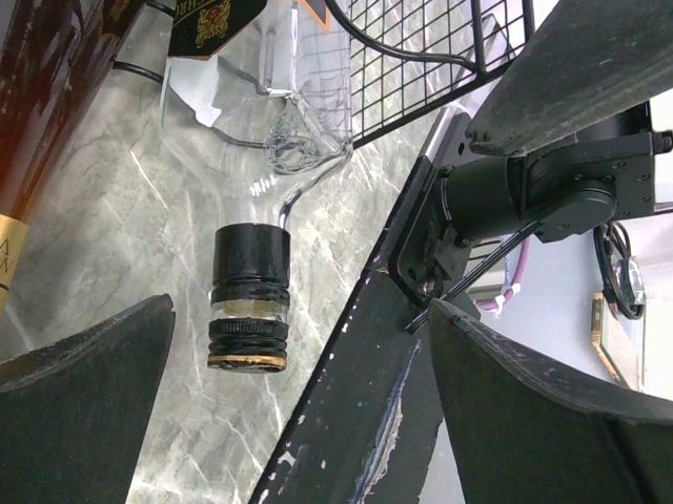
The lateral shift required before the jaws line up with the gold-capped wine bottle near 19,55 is 8.5 cm left.
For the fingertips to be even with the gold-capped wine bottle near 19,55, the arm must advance 5.2 cm.
